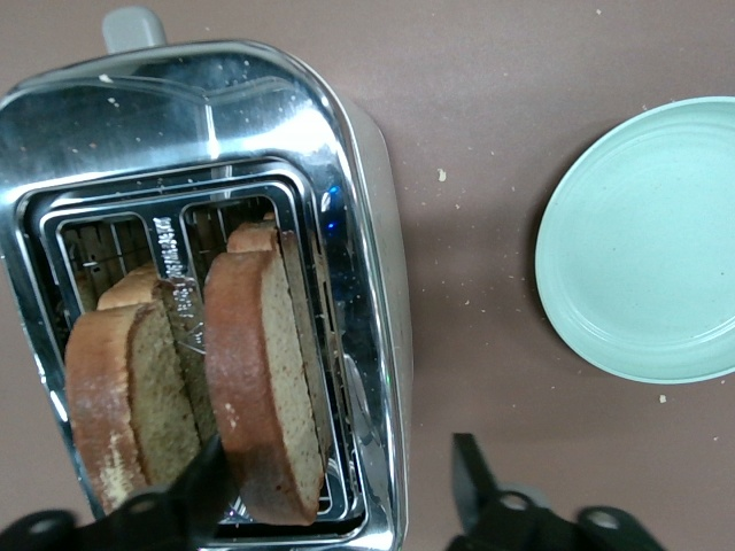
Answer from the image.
spatial distance the slice located at 258,393 to the toaster located at 139,152	9.7 centimeters
the slice located at 258,393 actual length	9.4 centimeters
camera range to the toaster	15.9 centimeters
